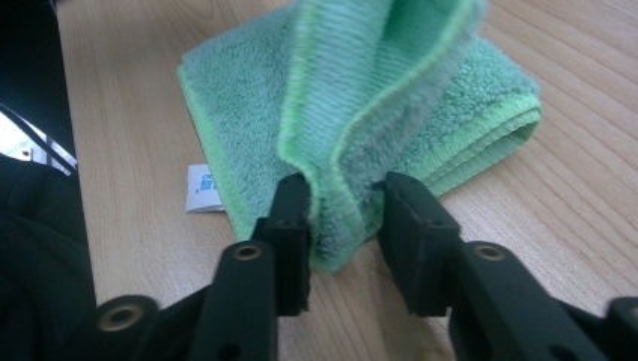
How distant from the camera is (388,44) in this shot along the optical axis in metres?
0.087

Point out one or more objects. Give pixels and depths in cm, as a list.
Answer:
- folded green microfibre cloth (422,97): 8.3 cm

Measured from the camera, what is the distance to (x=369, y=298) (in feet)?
0.353

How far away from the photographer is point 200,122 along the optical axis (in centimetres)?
14.4

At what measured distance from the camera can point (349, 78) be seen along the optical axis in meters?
0.085

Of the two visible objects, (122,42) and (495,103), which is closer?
(495,103)

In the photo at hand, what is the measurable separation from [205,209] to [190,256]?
0.019 m

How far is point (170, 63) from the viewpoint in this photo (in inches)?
7.46

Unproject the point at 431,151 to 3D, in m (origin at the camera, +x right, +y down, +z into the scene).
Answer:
(0.032, -0.008, 0.093)

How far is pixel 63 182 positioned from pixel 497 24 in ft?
0.915

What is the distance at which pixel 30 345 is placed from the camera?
0.442ft

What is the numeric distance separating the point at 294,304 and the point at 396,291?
47 mm

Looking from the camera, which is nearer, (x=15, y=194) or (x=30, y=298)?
(x=30, y=298)

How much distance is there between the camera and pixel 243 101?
14.2 cm

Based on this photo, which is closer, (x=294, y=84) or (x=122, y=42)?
(x=294, y=84)

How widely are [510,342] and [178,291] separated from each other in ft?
0.363

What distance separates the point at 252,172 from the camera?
114mm

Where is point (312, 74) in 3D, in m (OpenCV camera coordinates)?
(-0.002, -0.027, 0.085)
